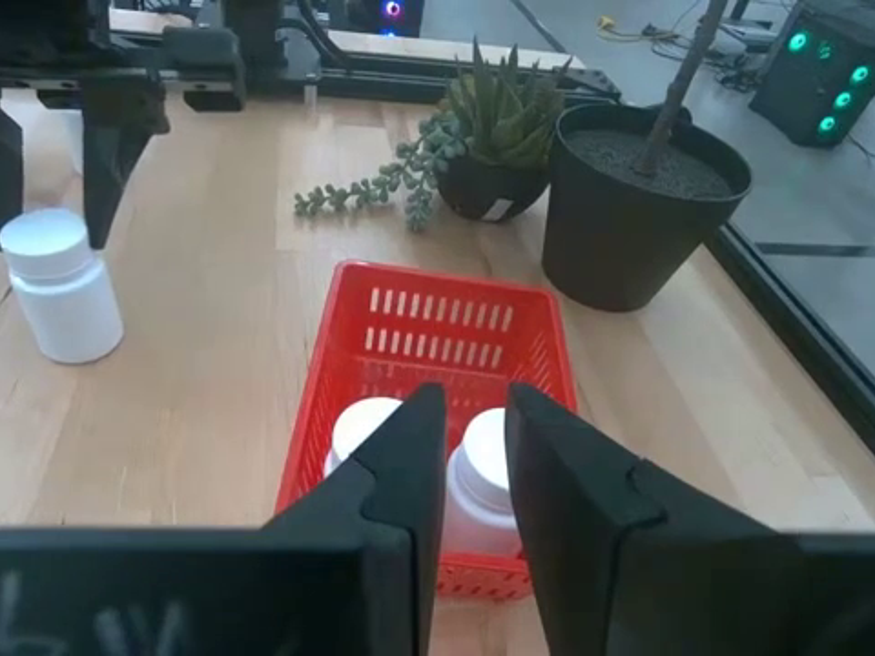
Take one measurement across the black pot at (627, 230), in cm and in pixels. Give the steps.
Actual span ≈ 10.1 cm
Edges: (550, 200), (726, 222)
Apparent span = √((726 − 550)² + (222 − 200)²) = 177 px
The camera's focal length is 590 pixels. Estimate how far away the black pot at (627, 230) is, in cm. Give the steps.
Depth = focal length × actual span / apparent span = 590 × 10.1 / 177 = 33.7 cm
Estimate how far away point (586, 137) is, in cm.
38.3
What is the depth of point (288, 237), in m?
0.403
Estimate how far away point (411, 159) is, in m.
0.432
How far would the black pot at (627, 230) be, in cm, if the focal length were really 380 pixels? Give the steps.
Depth = focal length × actual span / apparent span = 380 × 10.1 / 177 = 21.7 cm
